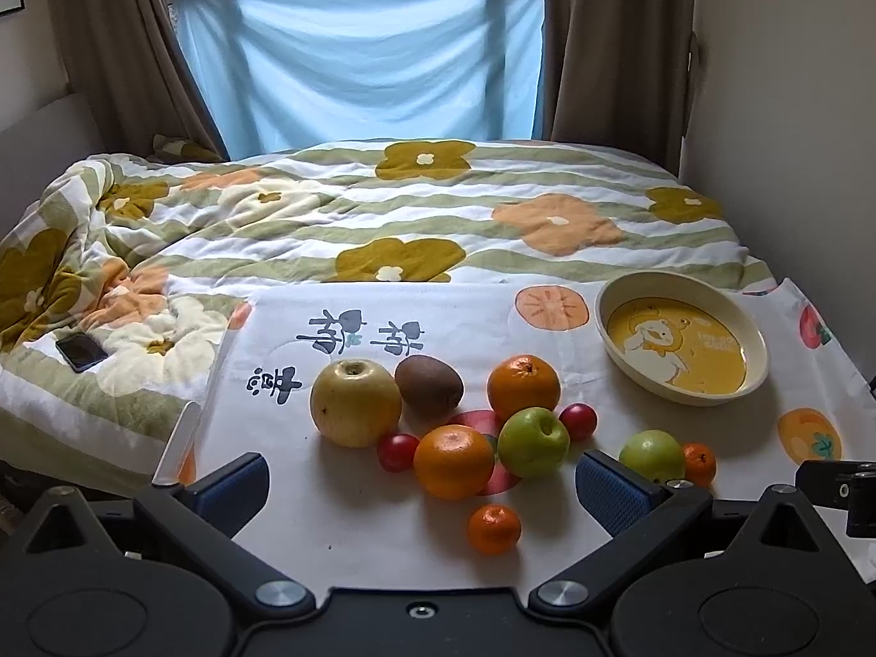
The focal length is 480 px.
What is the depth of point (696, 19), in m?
1.098
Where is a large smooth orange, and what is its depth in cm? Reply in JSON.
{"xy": [453, 463], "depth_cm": 32.3}
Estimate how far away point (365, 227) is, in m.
1.036
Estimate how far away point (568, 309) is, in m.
0.507
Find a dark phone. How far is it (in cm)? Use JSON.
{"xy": [79, 350], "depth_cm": 75.9}
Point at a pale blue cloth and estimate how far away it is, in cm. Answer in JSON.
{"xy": [293, 63], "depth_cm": 143.5}
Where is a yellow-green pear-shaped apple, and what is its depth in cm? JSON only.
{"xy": [353, 399], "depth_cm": 35.4}
